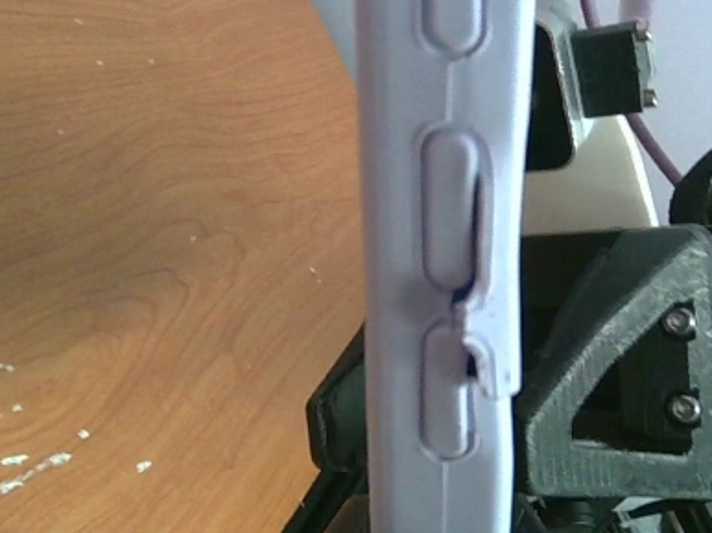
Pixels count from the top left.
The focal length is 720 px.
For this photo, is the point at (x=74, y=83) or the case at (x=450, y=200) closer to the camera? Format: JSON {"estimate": "case at (x=450, y=200)"}
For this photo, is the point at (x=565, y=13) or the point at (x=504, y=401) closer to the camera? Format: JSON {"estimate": "point at (x=504, y=401)"}
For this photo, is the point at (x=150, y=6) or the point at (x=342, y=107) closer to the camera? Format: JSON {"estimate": "point at (x=150, y=6)"}
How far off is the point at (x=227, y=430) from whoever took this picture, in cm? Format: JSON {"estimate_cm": 37.3}
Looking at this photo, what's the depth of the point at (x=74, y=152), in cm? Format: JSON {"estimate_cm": 35.6}
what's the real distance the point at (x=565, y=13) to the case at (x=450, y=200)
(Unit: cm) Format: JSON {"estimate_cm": 14.8}
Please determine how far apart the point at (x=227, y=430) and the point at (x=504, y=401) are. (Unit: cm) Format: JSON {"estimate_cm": 33.0}
